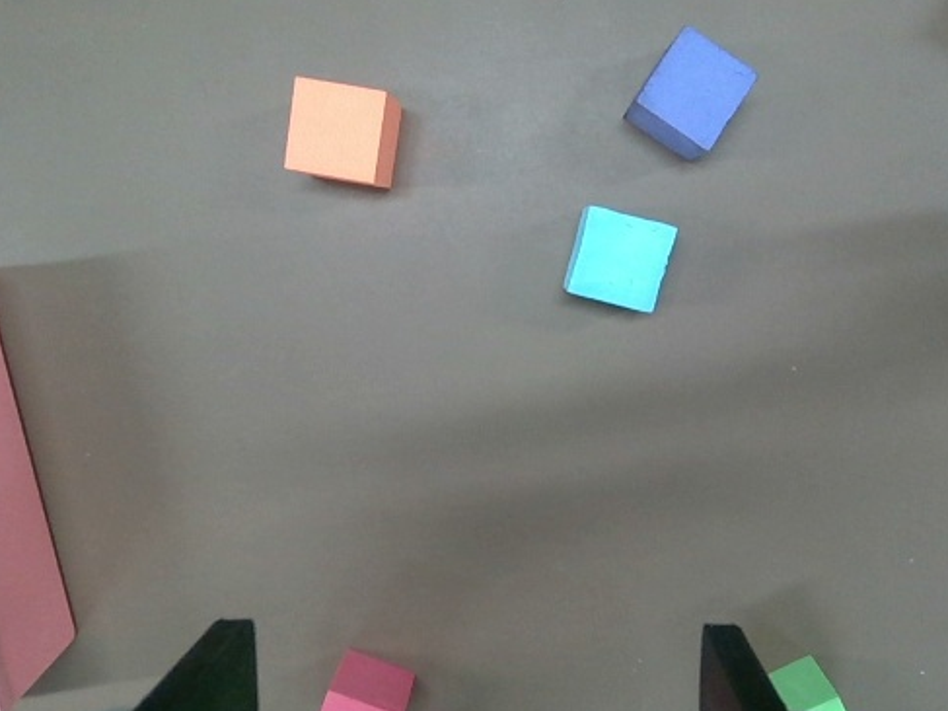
fingertip offset to the block seen at (699,84) ... right 11.9cm, up 20.7cm and forward 33.8cm
